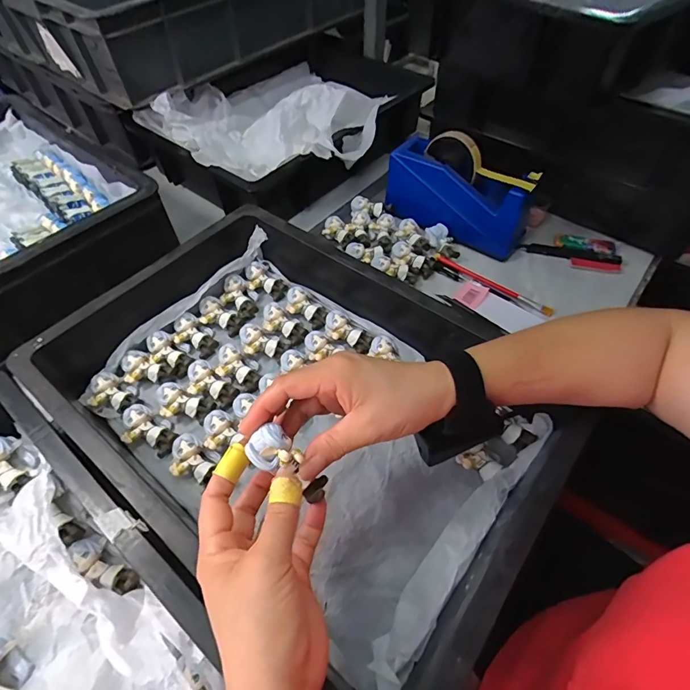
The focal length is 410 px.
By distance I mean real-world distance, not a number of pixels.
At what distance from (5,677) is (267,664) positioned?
0.752 ft

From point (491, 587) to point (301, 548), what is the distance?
0.123 meters

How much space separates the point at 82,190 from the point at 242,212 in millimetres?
243

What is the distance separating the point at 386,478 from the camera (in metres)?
0.388

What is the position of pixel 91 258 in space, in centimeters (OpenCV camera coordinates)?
(-29.6, -10.1, 48.0)

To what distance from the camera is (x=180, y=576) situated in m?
0.267

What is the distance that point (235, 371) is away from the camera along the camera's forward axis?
0.445 metres

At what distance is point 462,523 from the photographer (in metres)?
0.337

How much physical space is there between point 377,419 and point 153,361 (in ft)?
0.989

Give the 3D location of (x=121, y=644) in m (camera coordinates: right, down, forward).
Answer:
(-0.155, 0.208, 0.285)

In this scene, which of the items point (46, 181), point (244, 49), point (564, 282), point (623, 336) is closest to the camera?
point (623, 336)

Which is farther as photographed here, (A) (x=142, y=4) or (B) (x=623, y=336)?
(A) (x=142, y=4)

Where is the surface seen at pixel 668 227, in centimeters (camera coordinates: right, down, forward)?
(39.8, -14.4, 50.6)

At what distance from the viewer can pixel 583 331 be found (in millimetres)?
301

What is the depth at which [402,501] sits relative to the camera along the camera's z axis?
0.374 metres

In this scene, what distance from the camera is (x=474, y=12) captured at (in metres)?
0.438

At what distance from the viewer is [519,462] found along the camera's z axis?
0.361 m

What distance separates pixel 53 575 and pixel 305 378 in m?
0.233

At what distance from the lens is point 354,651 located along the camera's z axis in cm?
30.9

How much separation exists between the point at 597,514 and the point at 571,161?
1.635 ft

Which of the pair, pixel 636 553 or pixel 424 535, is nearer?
pixel 424 535

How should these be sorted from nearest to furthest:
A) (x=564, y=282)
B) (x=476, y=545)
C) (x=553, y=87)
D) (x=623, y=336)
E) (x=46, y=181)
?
(x=623, y=336) < (x=476, y=545) < (x=553, y=87) < (x=564, y=282) < (x=46, y=181)
